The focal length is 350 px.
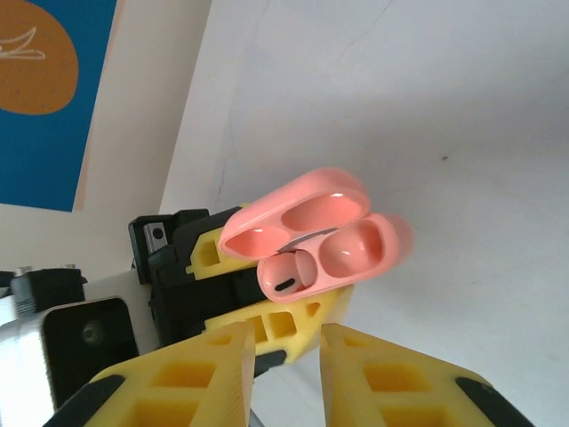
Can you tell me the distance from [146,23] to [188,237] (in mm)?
581

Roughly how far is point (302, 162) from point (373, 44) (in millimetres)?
123

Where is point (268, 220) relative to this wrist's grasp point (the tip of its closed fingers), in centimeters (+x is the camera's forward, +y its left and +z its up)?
(2.0, 0.6, 3.1)

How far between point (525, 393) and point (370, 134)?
0.659ft

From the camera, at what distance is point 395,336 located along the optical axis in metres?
0.25

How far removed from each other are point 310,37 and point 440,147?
206 mm

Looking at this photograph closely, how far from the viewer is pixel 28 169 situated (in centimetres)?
55.3

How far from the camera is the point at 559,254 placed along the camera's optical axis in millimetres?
182

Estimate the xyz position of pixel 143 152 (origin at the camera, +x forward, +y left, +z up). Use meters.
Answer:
(0.651, 0.259, 0.111)

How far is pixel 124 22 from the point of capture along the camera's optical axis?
583 mm

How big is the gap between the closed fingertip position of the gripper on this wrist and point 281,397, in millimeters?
271

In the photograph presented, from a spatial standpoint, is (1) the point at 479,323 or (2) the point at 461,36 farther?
(2) the point at 461,36

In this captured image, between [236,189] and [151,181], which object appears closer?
[236,189]

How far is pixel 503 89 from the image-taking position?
0.705 ft

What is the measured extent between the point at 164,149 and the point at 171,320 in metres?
0.55

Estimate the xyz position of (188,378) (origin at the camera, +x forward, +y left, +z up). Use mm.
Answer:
(72, 19, -35)

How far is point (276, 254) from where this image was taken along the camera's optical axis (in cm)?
13.4

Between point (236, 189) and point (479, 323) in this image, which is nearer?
point (479, 323)

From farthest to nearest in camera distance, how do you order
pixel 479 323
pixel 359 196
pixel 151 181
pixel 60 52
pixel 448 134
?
pixel 151 181, pixel 60 52, pixel 448 134, pixel 479 323, pixel 359 196

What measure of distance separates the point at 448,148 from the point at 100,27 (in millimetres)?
585

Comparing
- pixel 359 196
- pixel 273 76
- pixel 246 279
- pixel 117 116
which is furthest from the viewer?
pixel 117 116

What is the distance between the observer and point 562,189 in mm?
185

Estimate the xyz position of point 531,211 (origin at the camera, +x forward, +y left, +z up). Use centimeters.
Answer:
(19.4, -14.1, 0.0)

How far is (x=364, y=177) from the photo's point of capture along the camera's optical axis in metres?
0.29

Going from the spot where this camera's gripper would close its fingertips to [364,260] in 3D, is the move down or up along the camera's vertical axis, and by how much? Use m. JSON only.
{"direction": "up", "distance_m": 0.018}

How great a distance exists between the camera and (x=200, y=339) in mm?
79

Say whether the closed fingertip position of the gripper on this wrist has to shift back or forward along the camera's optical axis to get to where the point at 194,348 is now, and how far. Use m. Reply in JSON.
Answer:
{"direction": "back", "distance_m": 0.020}
